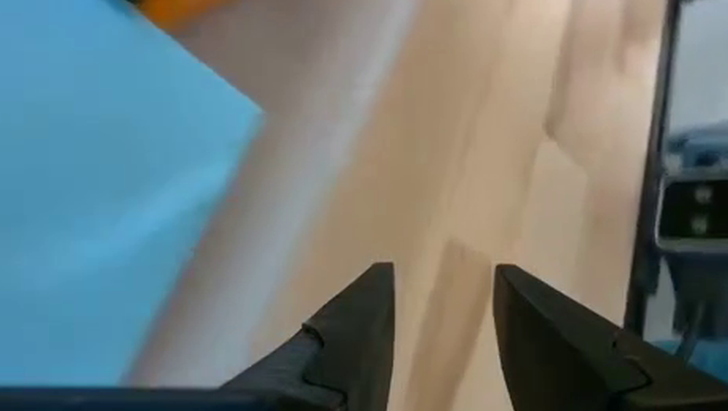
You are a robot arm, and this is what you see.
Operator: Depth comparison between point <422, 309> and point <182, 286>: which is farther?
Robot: point <422, 309>
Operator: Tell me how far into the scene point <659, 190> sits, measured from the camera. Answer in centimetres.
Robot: 27
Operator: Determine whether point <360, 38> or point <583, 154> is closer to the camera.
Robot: point <360, 38>
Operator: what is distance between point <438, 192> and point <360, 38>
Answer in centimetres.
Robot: 6
